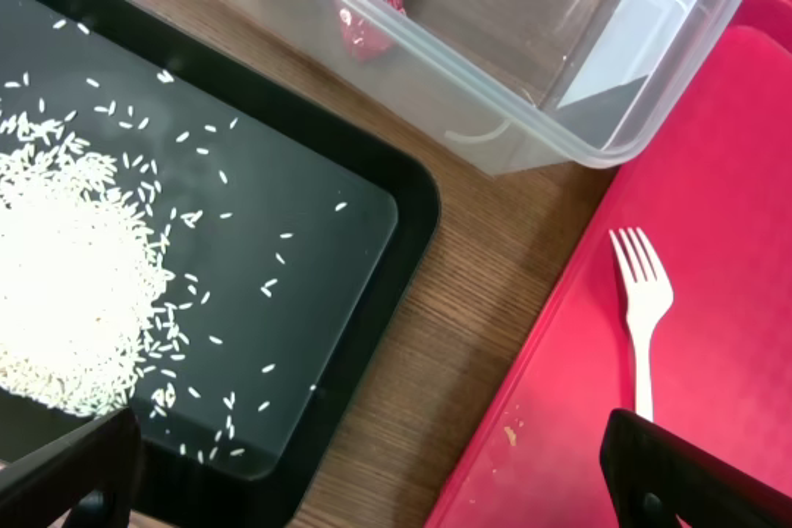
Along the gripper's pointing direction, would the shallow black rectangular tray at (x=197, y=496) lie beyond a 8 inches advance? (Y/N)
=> N
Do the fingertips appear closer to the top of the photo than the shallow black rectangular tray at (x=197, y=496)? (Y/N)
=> Y
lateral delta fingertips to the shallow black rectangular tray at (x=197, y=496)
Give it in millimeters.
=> left by 83 millimeters
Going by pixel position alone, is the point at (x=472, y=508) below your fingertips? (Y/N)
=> Y
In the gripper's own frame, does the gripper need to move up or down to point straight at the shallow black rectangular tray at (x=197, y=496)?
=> down
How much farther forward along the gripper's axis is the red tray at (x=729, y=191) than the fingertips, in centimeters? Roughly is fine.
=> 21 centimeters
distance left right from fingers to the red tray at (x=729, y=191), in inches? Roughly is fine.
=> right by 8 inches
